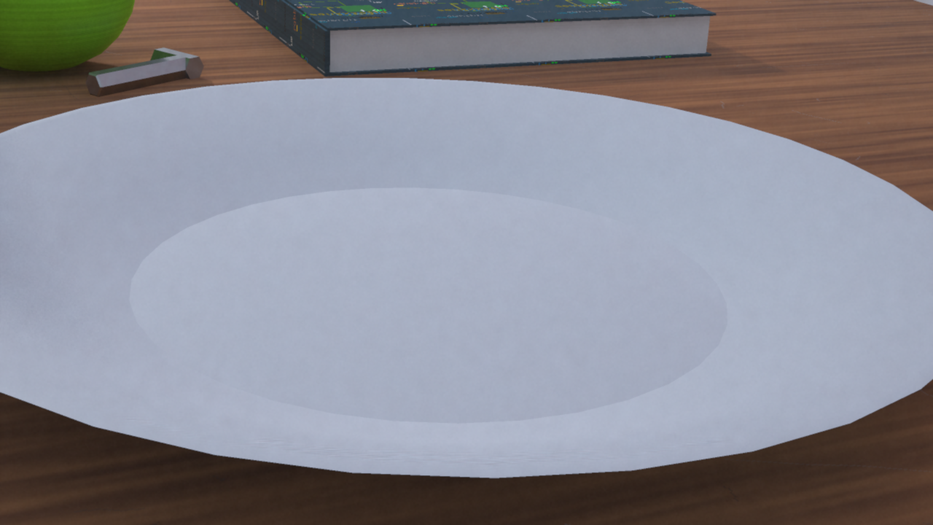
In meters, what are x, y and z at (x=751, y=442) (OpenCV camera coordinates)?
(0.044, 0.028, 0.204)

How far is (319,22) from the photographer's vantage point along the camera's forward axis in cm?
49.9

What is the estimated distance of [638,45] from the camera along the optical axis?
54.7 centimetres

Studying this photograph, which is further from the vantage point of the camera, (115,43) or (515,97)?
(115,43)

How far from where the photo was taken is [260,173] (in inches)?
14.22

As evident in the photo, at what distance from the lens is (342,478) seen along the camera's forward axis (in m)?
0.23

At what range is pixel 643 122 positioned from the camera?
385 mm

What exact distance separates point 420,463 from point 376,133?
0.665ft

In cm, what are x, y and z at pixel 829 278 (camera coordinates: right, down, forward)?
(8.1, 0.4, 29.8)

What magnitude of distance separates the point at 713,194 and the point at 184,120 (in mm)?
146

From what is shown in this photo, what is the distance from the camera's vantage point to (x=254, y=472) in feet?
0.76

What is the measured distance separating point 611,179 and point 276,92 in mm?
102

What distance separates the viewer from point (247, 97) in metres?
0.39

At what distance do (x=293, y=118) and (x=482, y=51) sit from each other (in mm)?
153

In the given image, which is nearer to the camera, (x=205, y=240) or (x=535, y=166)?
(x=205, y=240)

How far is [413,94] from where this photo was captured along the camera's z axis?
0.40 m

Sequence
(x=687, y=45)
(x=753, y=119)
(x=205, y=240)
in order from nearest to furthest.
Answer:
(x=205, y=240), (x=753, y=119), (x=687, y=45)
